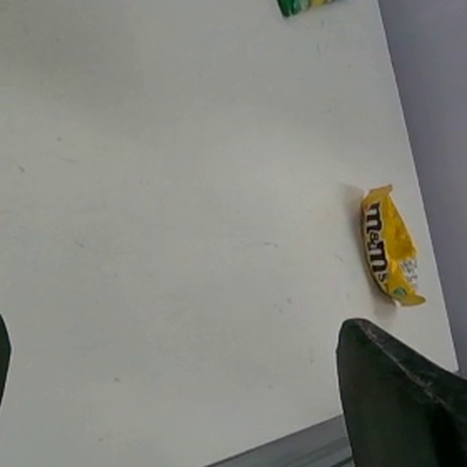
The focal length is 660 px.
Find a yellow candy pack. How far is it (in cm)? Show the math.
Pixel: (389, 242)
Edge pixels: (380, 188), (399, 302)
Size in the image = sqrt((399 - 380)**2 + (302 - 188)**2) = 116 px
Actual size ~ 11.6 cm
Depth = focal length * actual size / size in the image = 660 * 11.6 / 116 = 66.0 cm
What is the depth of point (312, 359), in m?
0.57
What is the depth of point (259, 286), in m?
0.53
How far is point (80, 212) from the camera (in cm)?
41.2
